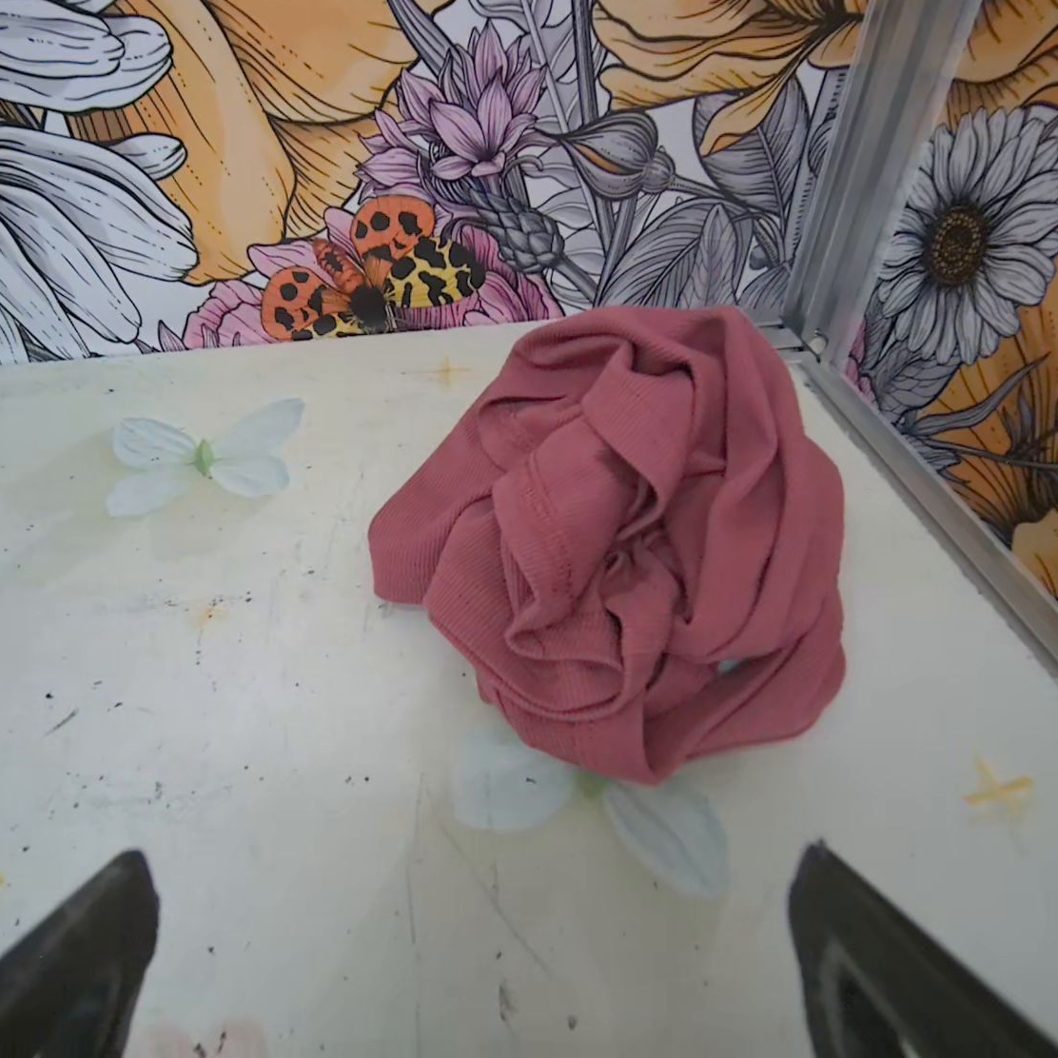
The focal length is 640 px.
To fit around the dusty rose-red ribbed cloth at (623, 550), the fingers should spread 169 mm.
